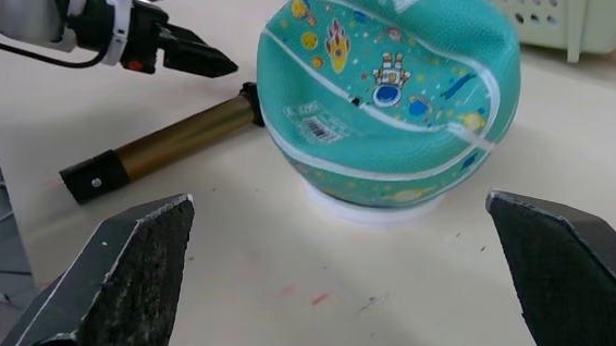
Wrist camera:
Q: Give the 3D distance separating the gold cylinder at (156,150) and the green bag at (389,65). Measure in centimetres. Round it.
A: 20 centimetres
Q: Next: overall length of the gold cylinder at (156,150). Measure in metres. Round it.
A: 0.13 metres
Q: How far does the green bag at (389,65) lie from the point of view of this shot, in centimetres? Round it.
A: 29 centimetres
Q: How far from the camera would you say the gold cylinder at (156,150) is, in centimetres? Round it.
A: 35 centimetres
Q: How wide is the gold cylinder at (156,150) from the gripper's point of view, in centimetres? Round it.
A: 3 centimetres
